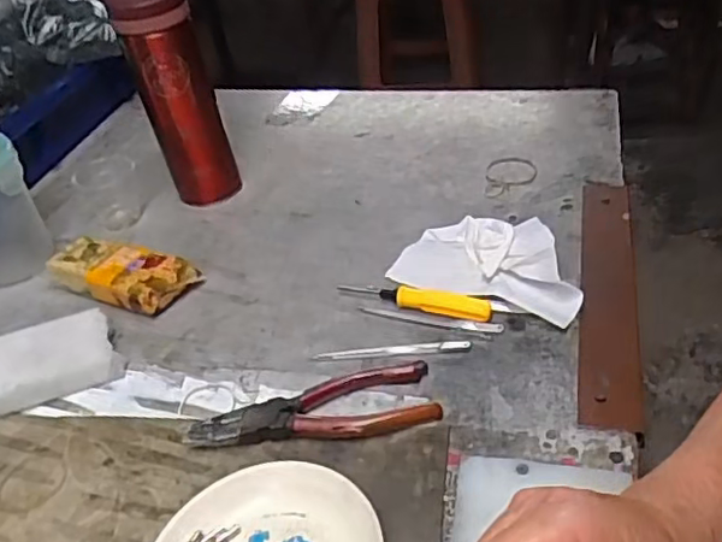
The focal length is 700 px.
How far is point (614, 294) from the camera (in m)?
0.509
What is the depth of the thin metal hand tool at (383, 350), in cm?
48.0
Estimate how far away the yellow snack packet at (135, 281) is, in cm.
55.2
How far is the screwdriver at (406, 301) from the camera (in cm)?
51.2
